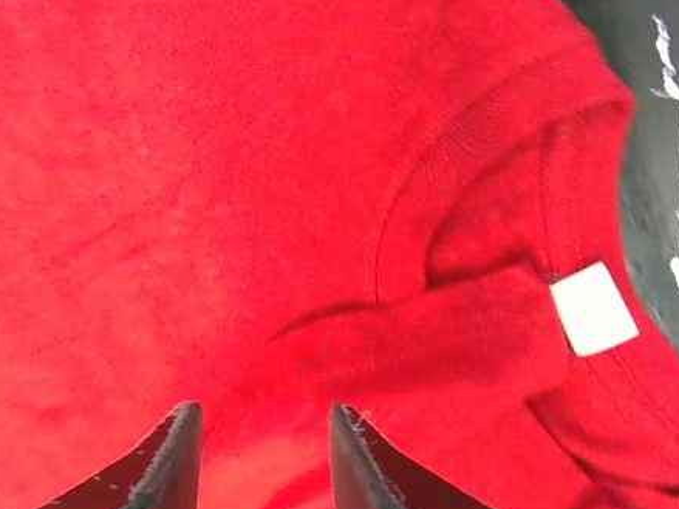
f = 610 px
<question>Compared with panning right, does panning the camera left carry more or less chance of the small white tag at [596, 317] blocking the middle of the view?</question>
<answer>less</answer>
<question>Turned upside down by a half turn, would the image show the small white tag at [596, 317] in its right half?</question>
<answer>no</answer>
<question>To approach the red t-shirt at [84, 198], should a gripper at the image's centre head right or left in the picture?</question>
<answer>left</answer>
